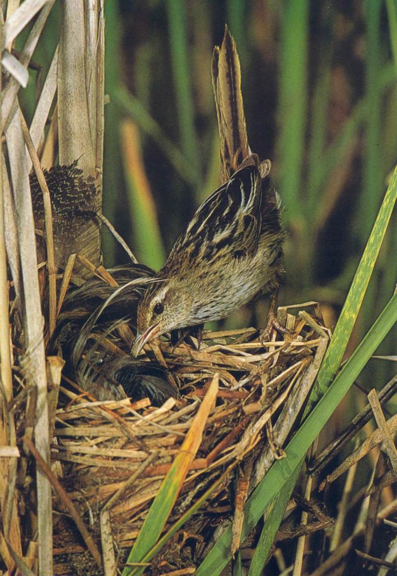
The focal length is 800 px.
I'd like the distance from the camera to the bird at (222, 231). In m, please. 0.318 m.
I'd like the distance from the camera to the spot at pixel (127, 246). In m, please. 0.319 m.
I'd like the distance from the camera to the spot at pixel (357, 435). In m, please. 0.319 m.
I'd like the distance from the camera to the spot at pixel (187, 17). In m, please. 0.298 m.
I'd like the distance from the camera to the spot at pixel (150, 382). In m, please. 0.309 m.
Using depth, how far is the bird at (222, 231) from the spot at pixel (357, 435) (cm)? 9.7 cm.
